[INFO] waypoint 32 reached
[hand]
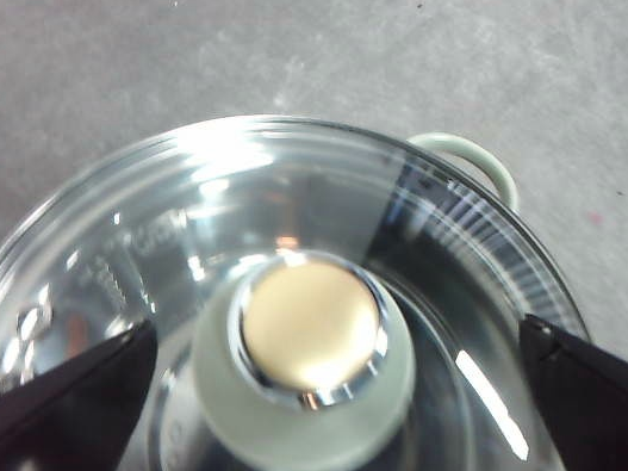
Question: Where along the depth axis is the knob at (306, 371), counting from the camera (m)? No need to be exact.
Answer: About 0.15 m.

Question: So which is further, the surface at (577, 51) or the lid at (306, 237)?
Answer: The surface at (577, 51).

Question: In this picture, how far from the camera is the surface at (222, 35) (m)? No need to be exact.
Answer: About 0.48 m.

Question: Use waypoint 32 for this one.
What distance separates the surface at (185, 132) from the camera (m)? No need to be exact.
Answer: About 0.25 m.

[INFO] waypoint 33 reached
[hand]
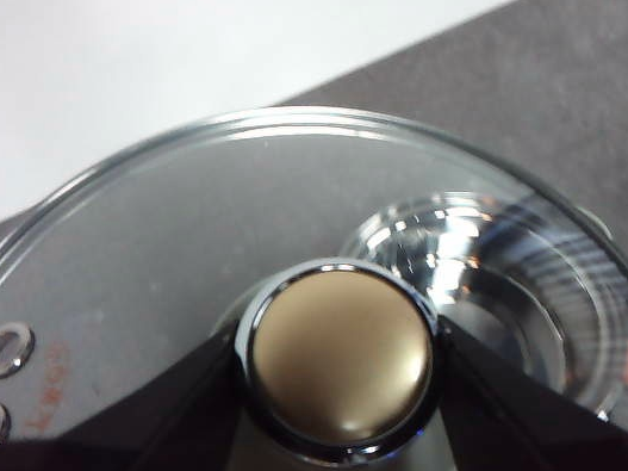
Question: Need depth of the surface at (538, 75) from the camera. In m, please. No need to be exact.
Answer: About 0.80 m.

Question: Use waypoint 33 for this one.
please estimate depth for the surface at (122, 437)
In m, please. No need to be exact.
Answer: About 0.08 m.

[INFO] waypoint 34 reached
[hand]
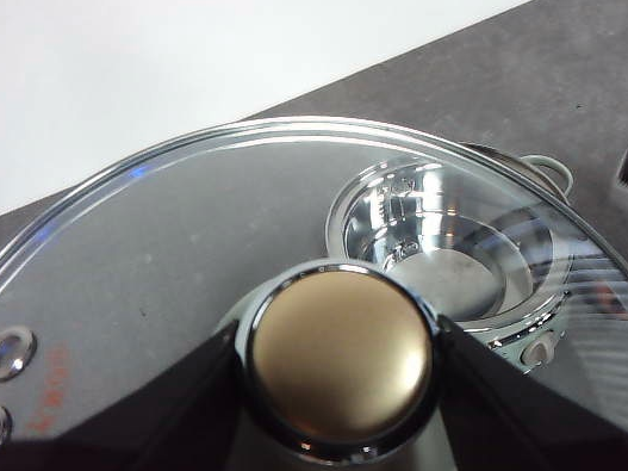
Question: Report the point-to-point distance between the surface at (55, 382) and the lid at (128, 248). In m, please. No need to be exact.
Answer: About 0.05 m.

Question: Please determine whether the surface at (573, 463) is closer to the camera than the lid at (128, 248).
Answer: Yes.

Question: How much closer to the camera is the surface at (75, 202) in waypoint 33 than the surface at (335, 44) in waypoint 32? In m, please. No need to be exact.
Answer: 0.27 m.

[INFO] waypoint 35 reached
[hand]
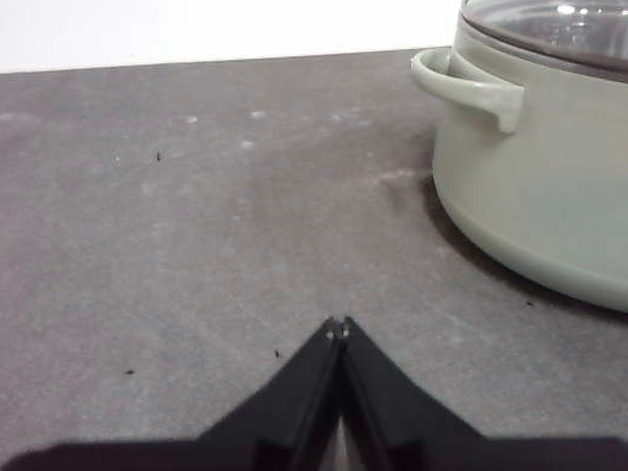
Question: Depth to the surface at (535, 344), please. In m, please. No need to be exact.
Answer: About 0.28 m.

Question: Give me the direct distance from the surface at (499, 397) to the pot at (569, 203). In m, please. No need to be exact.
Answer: About 0.10 m.

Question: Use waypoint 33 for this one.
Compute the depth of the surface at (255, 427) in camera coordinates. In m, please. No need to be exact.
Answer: About 0.11 m.

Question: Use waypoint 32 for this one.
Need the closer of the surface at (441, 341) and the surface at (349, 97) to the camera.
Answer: The surface at (441, 341).

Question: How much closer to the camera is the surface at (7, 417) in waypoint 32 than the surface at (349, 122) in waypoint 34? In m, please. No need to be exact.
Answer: 0.13 m.

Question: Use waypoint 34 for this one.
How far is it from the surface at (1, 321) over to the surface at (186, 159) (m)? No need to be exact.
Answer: About 0.09 m.

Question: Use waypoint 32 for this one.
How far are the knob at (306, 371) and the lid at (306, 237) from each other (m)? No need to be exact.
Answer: About 0.14 m.

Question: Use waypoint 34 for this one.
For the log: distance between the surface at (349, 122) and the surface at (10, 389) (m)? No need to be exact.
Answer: About 0.16 m.

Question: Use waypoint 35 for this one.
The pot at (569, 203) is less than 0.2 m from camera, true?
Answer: No.

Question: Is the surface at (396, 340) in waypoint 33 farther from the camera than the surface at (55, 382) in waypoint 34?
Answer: No.

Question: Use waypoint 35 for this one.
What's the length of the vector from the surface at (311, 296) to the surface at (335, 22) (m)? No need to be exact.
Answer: About 0.52 m.

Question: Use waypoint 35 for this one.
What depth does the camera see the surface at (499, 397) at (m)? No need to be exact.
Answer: About 0.25 m.

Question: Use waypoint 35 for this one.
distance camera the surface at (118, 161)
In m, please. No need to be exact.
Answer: About 0.47 m.

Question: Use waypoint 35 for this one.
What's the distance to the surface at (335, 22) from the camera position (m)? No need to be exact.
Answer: About 0.72 m.

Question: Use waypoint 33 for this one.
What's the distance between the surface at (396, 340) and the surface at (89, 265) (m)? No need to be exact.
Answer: About 0.15 m.

